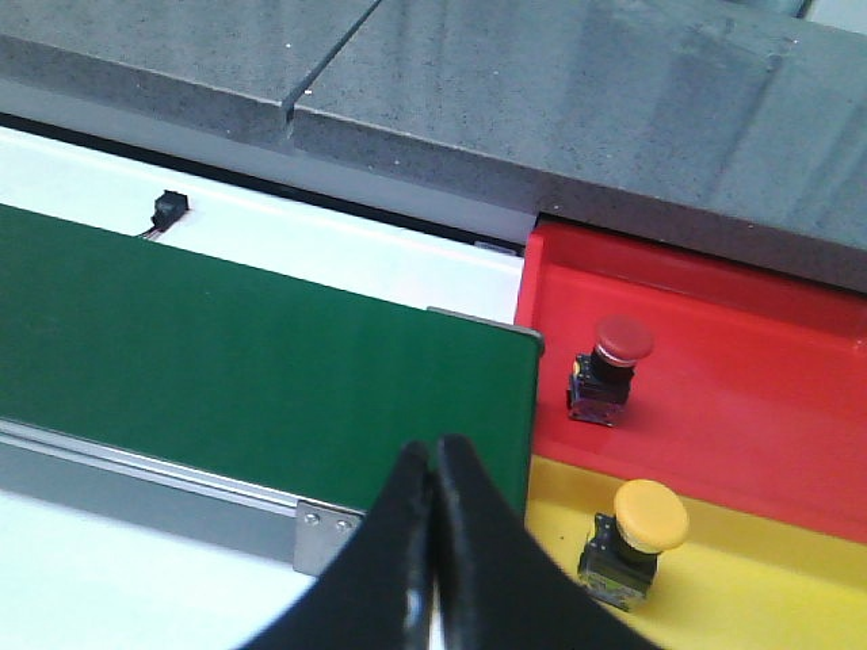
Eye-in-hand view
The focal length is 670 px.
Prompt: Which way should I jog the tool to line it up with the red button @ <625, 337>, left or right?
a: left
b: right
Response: b: right

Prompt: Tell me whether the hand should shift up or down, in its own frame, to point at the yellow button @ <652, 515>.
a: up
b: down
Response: b: down

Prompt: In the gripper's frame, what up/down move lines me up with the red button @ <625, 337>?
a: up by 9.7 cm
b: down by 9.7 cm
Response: b: down by 9.7 cm

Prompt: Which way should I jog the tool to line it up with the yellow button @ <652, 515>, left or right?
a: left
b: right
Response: b: right

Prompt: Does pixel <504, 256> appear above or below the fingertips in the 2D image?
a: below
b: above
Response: b: above

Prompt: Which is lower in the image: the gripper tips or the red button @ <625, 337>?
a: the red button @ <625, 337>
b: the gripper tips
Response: b: the gripper tips

